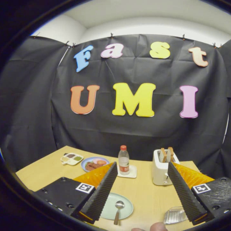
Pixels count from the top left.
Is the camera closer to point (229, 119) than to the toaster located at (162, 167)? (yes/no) No.
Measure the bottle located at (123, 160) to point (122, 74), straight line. 30.3 in.
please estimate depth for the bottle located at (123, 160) 19.7 in.
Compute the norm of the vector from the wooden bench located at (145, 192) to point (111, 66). 43.7 in.
